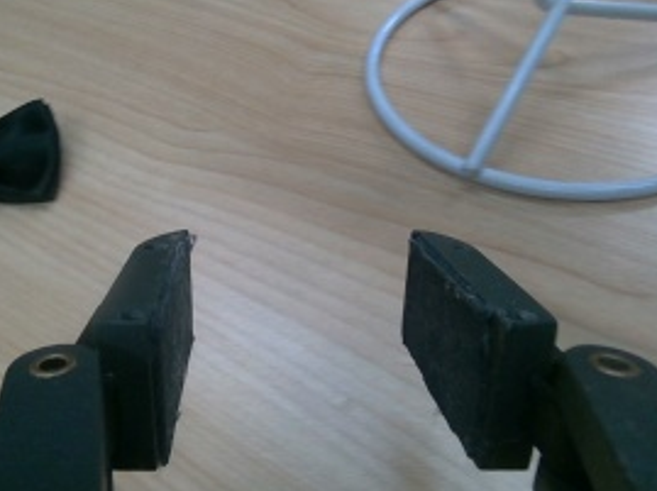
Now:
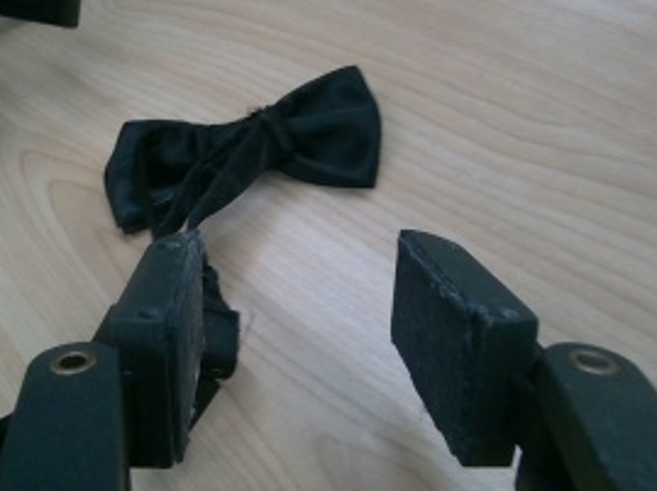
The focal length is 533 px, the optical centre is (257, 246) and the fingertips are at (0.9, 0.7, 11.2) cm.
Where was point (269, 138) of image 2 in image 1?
out of view
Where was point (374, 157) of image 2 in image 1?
[53, 174]
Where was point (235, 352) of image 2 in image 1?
out of view
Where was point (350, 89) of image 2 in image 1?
[35, 118]
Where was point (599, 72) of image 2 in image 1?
[242, 85]
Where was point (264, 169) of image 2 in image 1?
out of view
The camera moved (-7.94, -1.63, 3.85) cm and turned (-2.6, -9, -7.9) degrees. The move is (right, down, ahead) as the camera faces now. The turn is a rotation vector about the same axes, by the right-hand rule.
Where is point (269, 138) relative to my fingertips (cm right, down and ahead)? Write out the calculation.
Match in image 1: out of view, so can't triangulate
Depth ≈ 17.1 cm
Right of the camera = (x - centre x) · depth / focal length = (269 - 257) · 17.1 / 533 = 0.4 cm
Down from the camera = (y - centre y) · depth / focal length = (138 - 246) · 17.1 / 533 = -3.5 cm
Offset = (right, down, depth) - fingertips = (0.4, -3.5, 17.1) - (0.9, 0.7, 11.2) = (-0.5, -4.2, 5.9) cm
Is that point where the fingertips would close? no
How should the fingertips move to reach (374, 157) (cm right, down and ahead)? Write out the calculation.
Match in image 1: (53, 174)
Lens distortion: small
With the camera's turn undone = (53, 174) rotated by (2.6, 9, 7.9) degrees = (156, 132)
Disparity in x = 156 - 374 = -218 px
Pixels from centre = 156 - 257 = -101 px
Depth = (focal length · move right - pixels from centre · move ahead) / disparity = (533 · (-7.94) - (-101) · 3.85) / (-218) = (-4232.02 - (-388.85)) / (-218) = -3843.17 / (-218) = 17.6 cm
Right of the camera = (x - centre x) · depth / focal length = (374 - 257) · 17.6 / 533 = 3.9 cm
Down from the camera = (y - centre y) · depth / focal length = (157 - 246) · 17.6 / 533 = -2.9 cm
Offset = (right, down, depth) - fingertips = (3.9, -2.9, 17.6) - (0.9, 0.7, 11.2) = (3.0, -3.6, 6.4) cm
Is that point where the fingertips would close? no
